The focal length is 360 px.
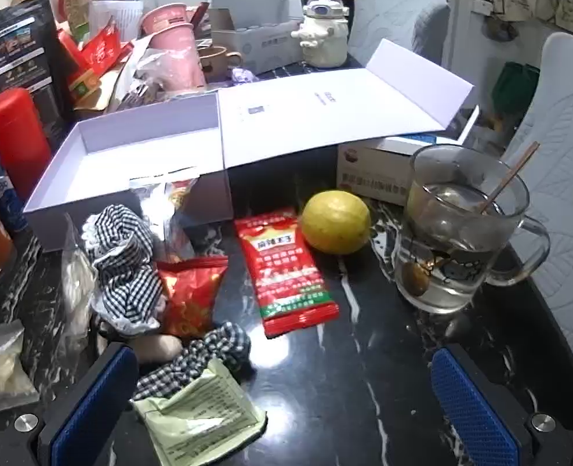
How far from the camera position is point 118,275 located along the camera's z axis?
8.95 inches

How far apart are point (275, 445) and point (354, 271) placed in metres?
0.160

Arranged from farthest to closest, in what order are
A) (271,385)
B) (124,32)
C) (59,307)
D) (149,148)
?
(124,32) > (149,148) > (59,307) > (271,385)

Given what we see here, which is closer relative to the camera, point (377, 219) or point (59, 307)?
point (59, 307)

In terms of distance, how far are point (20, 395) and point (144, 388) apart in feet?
0.408

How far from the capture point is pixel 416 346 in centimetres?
24.4

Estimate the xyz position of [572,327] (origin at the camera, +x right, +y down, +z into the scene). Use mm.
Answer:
(416, 134, 382)

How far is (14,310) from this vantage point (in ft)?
0.902

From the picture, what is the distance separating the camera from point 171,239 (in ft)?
0.888

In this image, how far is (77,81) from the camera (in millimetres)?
440

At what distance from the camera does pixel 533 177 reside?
0.494 m

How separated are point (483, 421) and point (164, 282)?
8.66 inches

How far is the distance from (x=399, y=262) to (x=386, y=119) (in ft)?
0.534

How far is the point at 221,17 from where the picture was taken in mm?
603

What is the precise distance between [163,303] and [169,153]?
0.282m

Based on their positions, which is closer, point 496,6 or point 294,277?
point 294,277

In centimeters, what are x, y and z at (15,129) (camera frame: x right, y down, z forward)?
(-33.0, -12.8, 33.2)

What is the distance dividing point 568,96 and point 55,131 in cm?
82.2

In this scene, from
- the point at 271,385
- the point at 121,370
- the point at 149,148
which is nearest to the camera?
the point at 121,370

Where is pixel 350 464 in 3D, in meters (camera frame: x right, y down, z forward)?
(0.039, 0.142, 0.184)

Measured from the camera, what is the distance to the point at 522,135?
0.520 m

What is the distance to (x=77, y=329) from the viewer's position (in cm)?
18.8

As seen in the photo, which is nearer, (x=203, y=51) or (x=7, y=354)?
(x=7, y=354)
